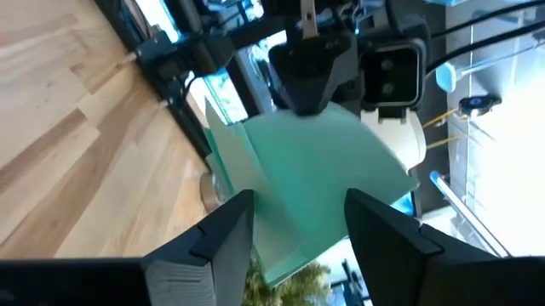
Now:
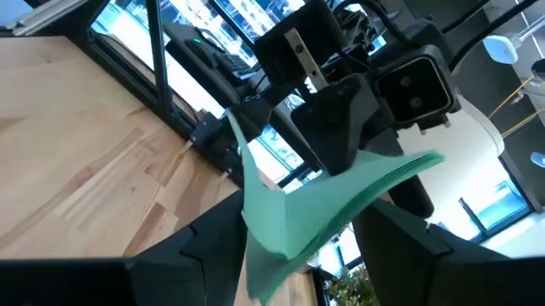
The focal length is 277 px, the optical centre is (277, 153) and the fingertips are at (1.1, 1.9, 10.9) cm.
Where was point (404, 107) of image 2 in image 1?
[375, 89]
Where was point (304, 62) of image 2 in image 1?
[303, 0]
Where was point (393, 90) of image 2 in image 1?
[371, 69]
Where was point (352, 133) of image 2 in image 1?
[328, 87]
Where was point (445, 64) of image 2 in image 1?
[425, 64]
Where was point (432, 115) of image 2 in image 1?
[395, 106]
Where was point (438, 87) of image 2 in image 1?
[413, 81]
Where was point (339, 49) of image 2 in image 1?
[335, 8]
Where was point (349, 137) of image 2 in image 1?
[325, 89]
